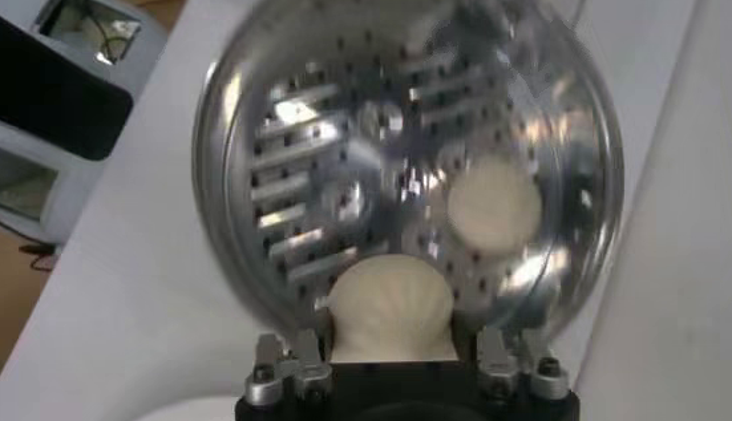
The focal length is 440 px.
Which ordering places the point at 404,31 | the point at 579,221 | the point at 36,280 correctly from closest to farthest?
the point at 579,221, the point at 404,31, the point at 36,280

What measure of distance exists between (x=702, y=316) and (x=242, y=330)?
56.8 centimetres

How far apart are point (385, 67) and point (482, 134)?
0.331 ft

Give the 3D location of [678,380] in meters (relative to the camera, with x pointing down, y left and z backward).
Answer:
(0.212, -0.391, -0.518)

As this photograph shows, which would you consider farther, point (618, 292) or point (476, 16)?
point (618, 292)

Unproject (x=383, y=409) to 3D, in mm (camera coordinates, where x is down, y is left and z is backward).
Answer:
(65, -6, -140)

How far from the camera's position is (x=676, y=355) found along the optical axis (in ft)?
1.715

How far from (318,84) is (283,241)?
13.2 cm

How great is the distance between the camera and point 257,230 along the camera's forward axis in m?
0.347

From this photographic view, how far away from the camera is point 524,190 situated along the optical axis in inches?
13.23

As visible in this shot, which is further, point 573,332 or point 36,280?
point 36,280

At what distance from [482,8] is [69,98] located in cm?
86.9

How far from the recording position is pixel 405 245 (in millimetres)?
358

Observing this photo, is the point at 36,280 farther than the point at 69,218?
Yes

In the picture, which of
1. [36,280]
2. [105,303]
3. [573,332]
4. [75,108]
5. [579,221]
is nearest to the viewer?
[579,221]

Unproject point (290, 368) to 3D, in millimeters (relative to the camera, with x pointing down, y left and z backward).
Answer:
(60, 29, -166)

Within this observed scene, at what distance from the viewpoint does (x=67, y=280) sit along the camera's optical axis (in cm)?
46.3

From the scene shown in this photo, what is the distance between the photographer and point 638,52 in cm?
57.6

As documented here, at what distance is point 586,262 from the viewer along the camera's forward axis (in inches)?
12.08

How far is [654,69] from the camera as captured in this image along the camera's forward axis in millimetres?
575

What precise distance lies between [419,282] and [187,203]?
34.1 cm

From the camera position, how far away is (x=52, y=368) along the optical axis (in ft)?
1.478

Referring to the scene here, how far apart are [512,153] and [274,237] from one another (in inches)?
8.23
